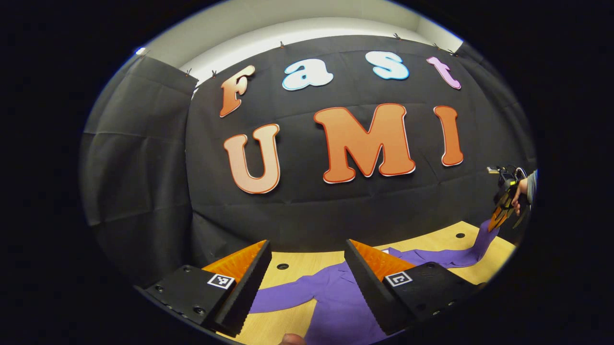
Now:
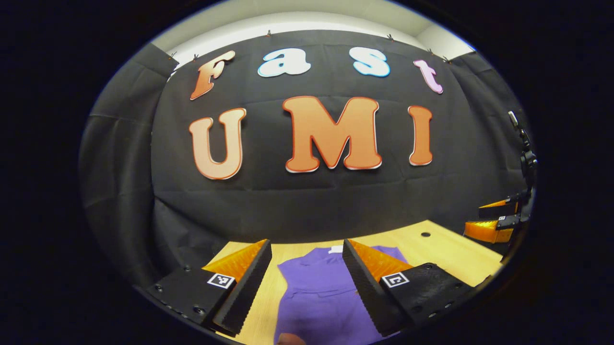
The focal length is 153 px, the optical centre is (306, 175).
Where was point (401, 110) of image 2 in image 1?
[428, 112]
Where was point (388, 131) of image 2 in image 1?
[418, 136]
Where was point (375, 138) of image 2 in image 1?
[409, 144]
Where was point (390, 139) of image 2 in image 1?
[421, 143]
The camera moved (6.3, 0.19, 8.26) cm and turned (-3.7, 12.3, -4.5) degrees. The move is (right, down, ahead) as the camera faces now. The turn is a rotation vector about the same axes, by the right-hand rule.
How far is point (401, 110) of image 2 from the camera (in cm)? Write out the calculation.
Match in image 1: (428, 112)
Lens distortion: too large to triangulate
Estimated depth ≈ 50.4 cm
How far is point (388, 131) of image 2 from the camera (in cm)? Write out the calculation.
Match in image 1: (418, 136)
Lens distortion: too large to triangulate
Estimated depth ≈ 53.2 cm
